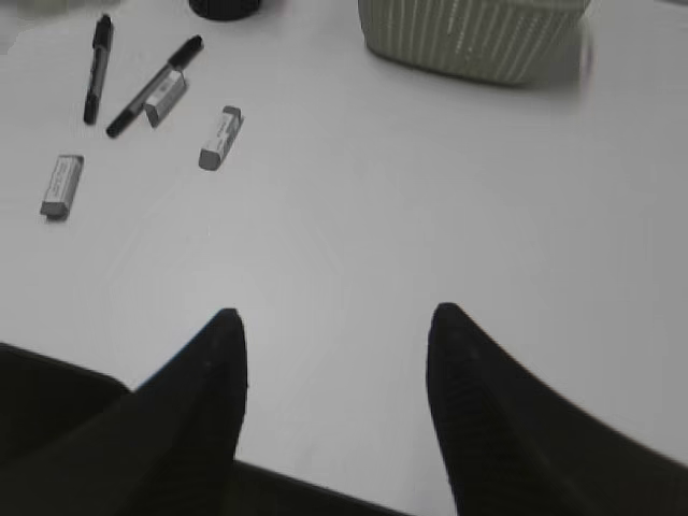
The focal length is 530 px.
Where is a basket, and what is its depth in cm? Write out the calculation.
Position in the image: (474, 37)
Edge pixels: (366, 43), (559, 43)
Apparent size = 559 - 366 = 193 px
Real size ≈ 16.6 cm
Distance from the camera = focal length * real size / apparent size = 530 * 16.6 / 193 = 45.6 cm
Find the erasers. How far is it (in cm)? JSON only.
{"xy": [220, 139], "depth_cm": 41.5}
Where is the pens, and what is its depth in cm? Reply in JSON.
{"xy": [96, 67], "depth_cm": 45.6}
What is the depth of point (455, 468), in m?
0.10
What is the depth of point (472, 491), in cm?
9.2
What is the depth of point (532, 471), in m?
0.07
